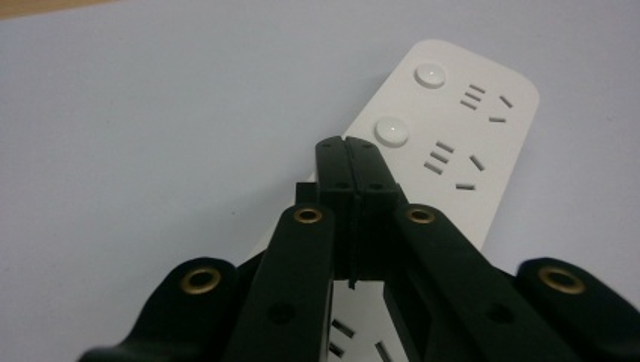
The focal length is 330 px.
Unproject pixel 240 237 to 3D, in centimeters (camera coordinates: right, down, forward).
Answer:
(-3.5, 2.5, 14.6)

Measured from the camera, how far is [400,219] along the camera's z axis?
75 mm

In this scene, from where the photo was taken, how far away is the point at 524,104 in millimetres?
153

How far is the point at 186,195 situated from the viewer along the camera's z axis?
0.508ft

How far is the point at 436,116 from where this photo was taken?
14.6 centimetres

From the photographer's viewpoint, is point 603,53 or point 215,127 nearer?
point 215,127

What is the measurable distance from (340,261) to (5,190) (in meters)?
0.166

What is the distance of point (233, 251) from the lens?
143mm

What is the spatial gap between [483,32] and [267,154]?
0.185 metres

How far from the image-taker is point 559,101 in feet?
0.675

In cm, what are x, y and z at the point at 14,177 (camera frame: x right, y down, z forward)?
(-14.5, -0.2, 15.5)

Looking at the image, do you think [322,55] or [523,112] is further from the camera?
[322,55]

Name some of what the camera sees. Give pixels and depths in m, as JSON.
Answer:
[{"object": "strip", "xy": [453, 136], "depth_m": 0.141}]

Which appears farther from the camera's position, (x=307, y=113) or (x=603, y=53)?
(x=603, y=53)

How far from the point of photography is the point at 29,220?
0.145 meters

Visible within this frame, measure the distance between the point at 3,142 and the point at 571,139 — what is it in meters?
0.308

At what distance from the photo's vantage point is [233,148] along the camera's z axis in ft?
0.556

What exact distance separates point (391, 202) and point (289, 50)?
0.160 m
